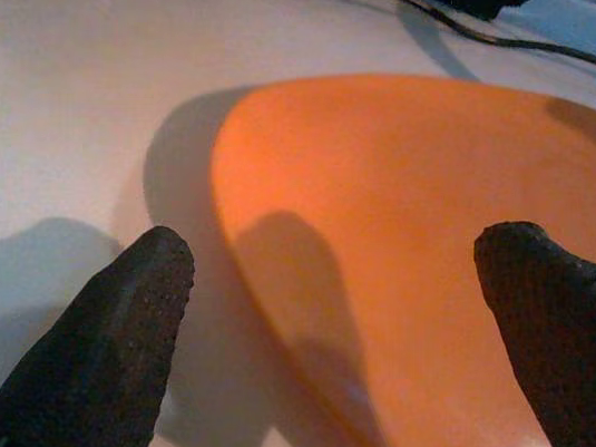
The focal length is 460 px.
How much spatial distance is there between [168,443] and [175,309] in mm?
36

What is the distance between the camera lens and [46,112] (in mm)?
166

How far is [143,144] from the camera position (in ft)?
0.540

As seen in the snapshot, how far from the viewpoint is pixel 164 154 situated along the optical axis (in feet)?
0.534

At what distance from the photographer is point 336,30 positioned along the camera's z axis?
0.918ft

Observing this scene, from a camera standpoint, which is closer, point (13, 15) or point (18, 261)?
point (18, 261)

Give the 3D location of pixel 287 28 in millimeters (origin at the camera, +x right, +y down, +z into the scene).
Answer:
(-6, -115, 265)

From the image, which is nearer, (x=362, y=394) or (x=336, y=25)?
(x=362, y=394)

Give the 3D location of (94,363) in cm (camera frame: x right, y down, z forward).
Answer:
(-2.8, 1.9, 6.0)

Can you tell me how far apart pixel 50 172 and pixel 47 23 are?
10.5 cm

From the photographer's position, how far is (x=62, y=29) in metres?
0.208

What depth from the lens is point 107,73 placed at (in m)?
0.191

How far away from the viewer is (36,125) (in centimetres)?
16.0

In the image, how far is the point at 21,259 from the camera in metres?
0.124

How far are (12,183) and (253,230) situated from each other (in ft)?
0.261

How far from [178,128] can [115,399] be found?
128mm

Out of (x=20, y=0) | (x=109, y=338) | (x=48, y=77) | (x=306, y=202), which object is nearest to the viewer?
(x=109, y=338)

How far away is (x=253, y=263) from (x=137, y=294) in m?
0.049

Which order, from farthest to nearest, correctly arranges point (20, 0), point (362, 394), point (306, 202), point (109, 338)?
point (20, 0)
point (306, 202)
point (362, 394)
point (109, 338)

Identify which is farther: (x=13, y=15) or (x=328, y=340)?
(x=13, y=15)

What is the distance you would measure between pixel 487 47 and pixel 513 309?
0.297 metres

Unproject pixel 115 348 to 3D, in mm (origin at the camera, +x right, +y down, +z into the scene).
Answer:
(-26, 18, 64)

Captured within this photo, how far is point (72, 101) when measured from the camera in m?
0.173
